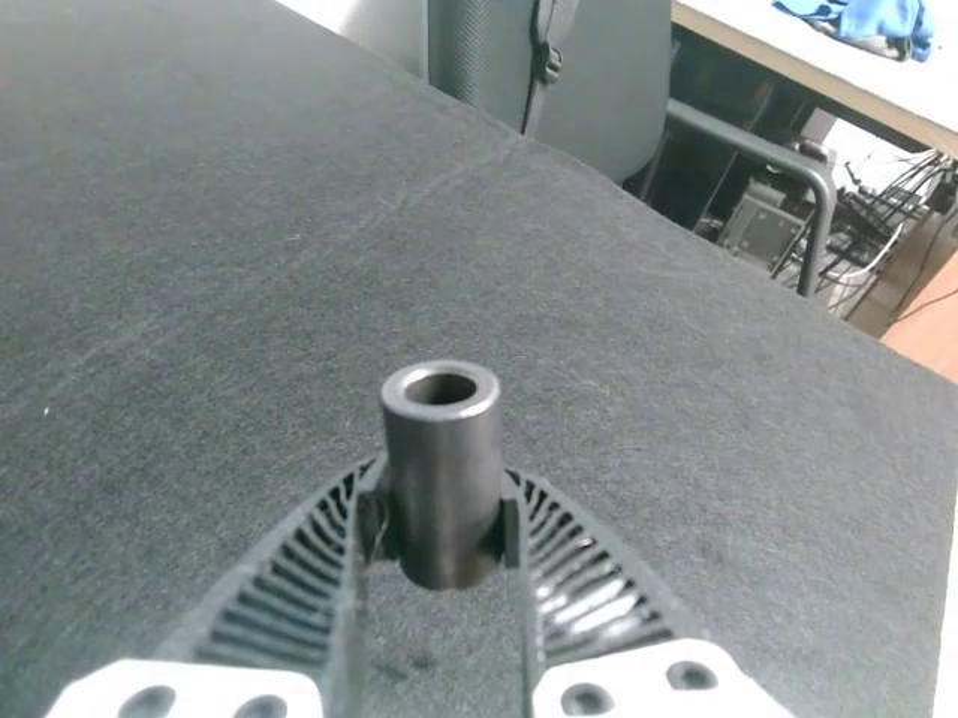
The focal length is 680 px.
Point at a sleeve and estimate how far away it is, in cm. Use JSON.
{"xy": [437, 450], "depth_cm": 10.4}
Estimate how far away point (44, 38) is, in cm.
39.9
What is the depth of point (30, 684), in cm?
17.9
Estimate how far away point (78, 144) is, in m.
0.340
